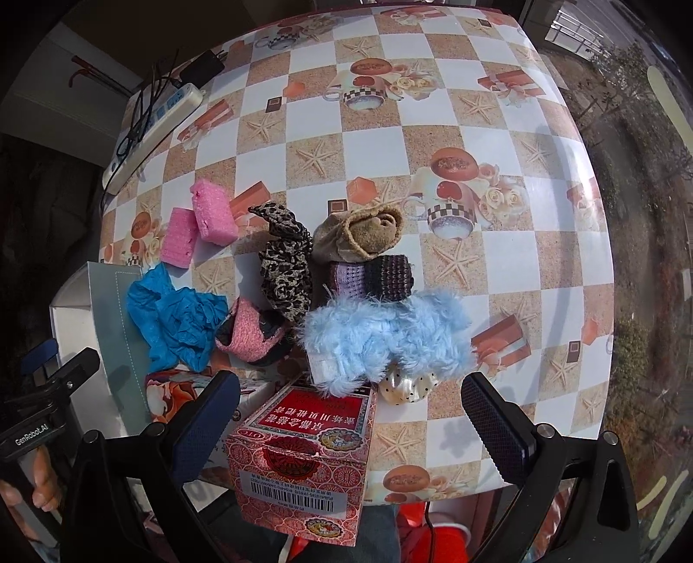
Prompt: Find the distance between the table seen at column 498, row 269 and the camera. Reply in plain English.
Response: Somewhere near 23.8 cm.

Prompt: between the red patterned carton seen at column 303, row 450 and the leopard-print scrunchie seen at column 286, row 259 which is further from camera
Reply in plain English.
Response: My answer is the leopard-print scrunchie.

Prompt: From this vantage point, how far off is the spot at column 380, row 504? Reply in plain English.
Response: Somewhere near 25.2 cm.

Prompt: Distance of the spot at column 321, row 353 from camera < 9 cm?
Response: no

Prompt: Depth estimate for the spot at column 405, row 221, please. Reply in plain English.
Response: 25.0 cm from the camera.

Prompt: If I'm looking through this camera, how far away is the spot at column 311, row 512? Reply in plain English.
Response: Maybe 11.2 cm.

